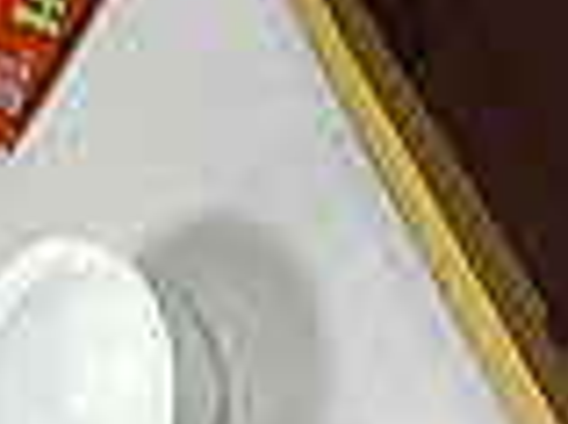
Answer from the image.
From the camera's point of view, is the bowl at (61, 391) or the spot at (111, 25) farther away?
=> the spot at (111, 25)
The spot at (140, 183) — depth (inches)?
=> 14.1 in
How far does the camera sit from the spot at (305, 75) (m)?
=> 0.318 m
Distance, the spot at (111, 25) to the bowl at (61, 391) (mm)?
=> 224 mm
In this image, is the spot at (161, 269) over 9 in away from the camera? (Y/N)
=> Y
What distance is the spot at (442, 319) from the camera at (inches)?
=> 10.3 in
